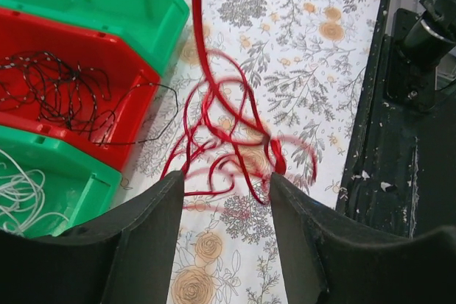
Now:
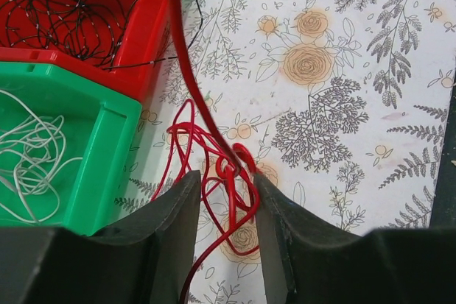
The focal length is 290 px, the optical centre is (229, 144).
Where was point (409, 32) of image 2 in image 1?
[317, 150]
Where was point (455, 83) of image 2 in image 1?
[341, 188]
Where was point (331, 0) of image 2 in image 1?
[271, 115]
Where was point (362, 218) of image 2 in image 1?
[277, 280]
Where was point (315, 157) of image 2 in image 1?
[250, 232]
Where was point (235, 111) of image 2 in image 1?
[194, 188]
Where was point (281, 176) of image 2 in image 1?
[225, 244]
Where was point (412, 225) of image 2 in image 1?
hidden
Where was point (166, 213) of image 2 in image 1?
on the gripper
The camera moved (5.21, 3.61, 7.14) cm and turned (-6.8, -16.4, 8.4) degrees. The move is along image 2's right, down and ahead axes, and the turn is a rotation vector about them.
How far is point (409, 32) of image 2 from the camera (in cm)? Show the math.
Same point in image 1: (317, 150)
Lens distortion: small
With the camera's turn undone = (317, 150) rotated by (6.8, 16.4, -8.4) degrees = (417, 92)
Disparity in y = 92 − 32 = 60 px
Pixels from centre = 92 − 144 = -52 px
Depth = (focal length × move down − pixels from centre × move ahead) / disparity = (290 × 3.61 − (-52) × 7.14) / 60 = (1046.9 − (-371.28)) / 60 = 1418.18 / 60 = 23.6 cm
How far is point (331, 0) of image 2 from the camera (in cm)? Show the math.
Same point in image 1: (271, 115)
Lens distortion: small
With the camera's turn undone = (271, 115) rotated by (6.8, 16.4, -8.4) degrees = (356, 62)
Disparity in y = 62 − 0 = 62 px
Pixels from centre = 62 − 144 = -82 px
Depth = (focal length × move down − pixels from centre × move ahead) / disparity = (290 × 3.61 − (-82) × 7.14) / 62 = (1046.9 − (-585.48)) / 62 = 1632.38 / 62 = 26.3 cm
